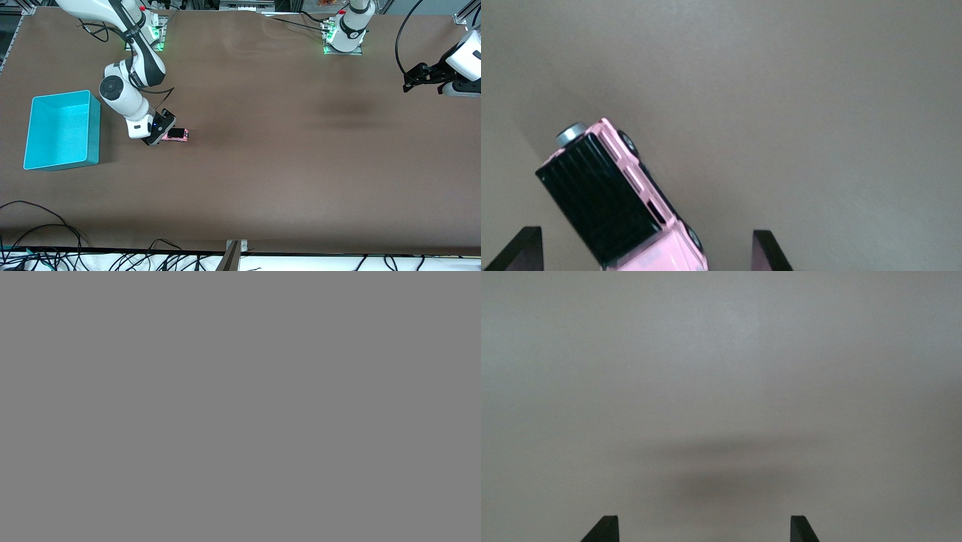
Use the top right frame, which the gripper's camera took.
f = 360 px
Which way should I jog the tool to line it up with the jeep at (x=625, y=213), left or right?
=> left
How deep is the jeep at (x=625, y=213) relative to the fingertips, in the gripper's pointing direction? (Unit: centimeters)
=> roughly 3.1 cm
